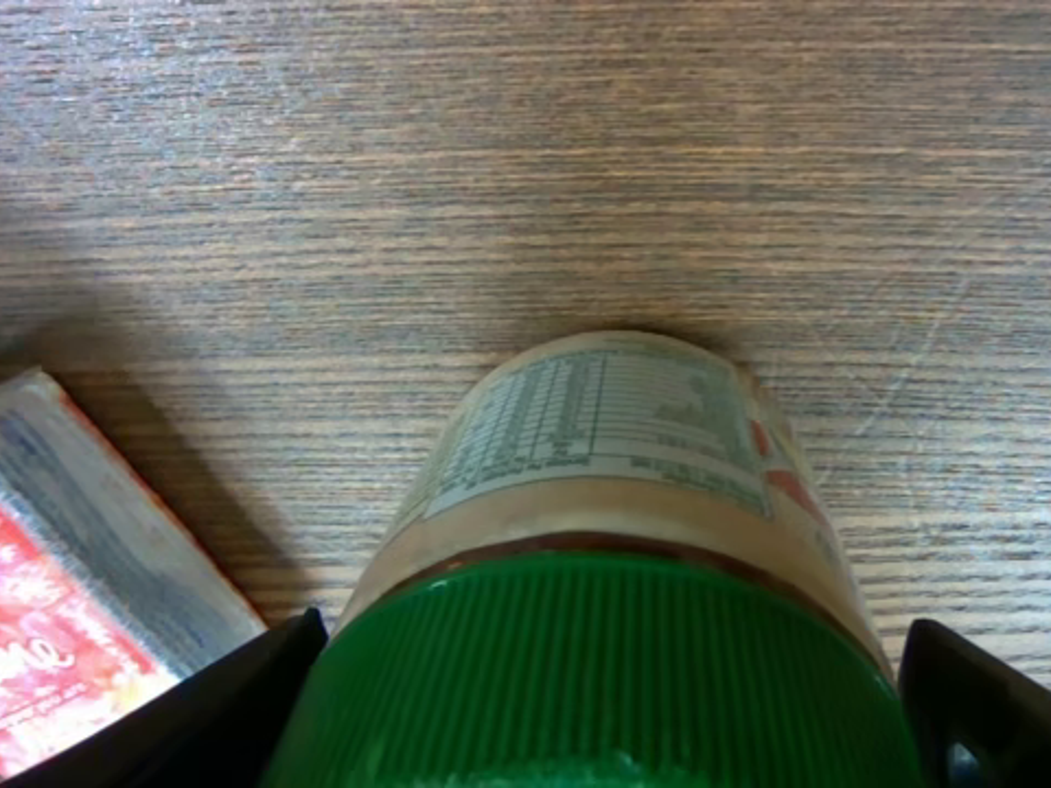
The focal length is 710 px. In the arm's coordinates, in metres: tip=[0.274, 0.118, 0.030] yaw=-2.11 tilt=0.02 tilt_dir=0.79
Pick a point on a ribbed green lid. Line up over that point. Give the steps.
Ribbed green lid: pixel (559, 668)
Where the gripper would land: (618, 484)
Error right in the image ≈ -0.004 m
Error up in the image ≈ 0.024 m, ignoring height (the point only appears below the landing spot because of the viewpoint)
Image right, in the arm's axes = (cos(yaw), sin(yaw)) = (cos(-2.11), sin(-2.11)) = (-0.513, -0.858)
Image up, in the arm's axes = (-sin(yaw), cos(yaw)) = (0.858, -0.513)
Move = error right · image right + error up · image up = -0.004 · (-0.513, -0.858) + 0.024 · (0.858, -0.513) = (0.023, -0.009) m
Goal = tip + move = (0.274, 0.118) + (0.023, -0.009) = (0.297, 0.109) m
Distance to move = √(0.023² + (-0.009)²) = 0.025 m
Lined up to begin with (within 0.02 m)? 0.025 ≥ 0.02, so no
